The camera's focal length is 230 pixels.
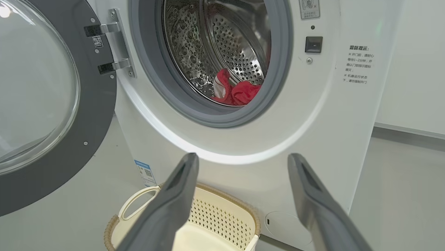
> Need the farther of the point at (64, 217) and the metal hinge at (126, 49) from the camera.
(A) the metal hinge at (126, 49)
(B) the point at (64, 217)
B
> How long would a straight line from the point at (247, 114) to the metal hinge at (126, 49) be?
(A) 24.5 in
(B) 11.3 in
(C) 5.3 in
B
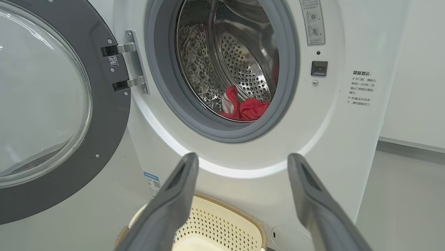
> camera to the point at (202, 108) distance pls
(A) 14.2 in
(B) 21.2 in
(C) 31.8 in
B
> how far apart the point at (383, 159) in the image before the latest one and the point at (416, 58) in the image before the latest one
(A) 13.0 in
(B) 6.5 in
A
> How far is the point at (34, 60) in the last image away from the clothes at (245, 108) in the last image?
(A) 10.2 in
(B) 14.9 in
B
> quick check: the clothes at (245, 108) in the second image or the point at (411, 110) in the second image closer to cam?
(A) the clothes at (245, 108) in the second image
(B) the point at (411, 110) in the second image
A
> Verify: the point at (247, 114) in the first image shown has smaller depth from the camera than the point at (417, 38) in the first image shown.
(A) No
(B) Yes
B
